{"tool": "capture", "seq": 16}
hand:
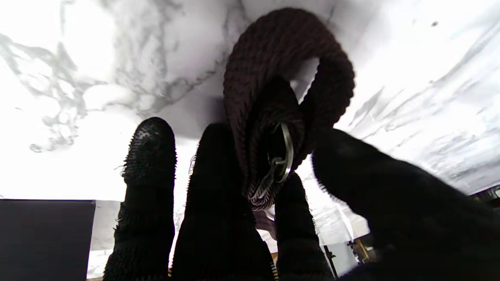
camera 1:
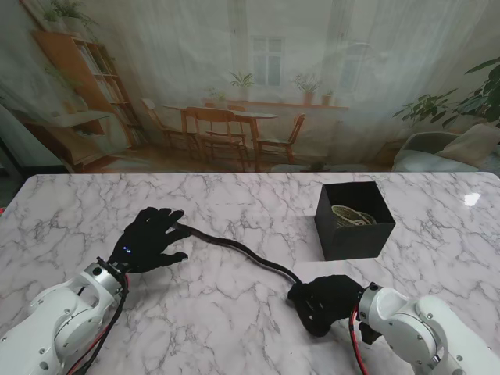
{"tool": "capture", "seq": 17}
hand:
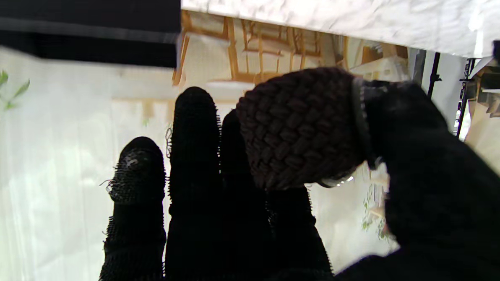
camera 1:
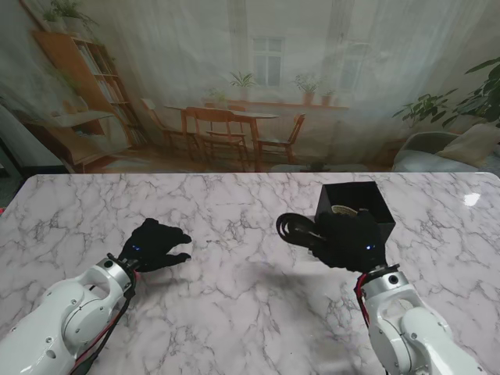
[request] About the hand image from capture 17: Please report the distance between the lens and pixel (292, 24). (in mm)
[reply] 514 millimeters.
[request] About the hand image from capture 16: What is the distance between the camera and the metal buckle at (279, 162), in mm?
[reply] Its depth is about 103 millimeters.
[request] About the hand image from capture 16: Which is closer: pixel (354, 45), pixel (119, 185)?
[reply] Closer: pixel (354, 45)
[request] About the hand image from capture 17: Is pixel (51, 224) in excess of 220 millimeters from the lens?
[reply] Yep
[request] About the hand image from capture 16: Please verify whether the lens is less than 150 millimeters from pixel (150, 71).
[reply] Yep
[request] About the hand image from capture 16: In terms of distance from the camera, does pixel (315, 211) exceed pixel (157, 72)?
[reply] Yep
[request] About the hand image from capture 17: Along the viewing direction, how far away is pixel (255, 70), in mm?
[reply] 701 millimeters, roughly.
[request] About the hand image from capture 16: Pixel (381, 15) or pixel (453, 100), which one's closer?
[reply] That's pixel (381, 15).
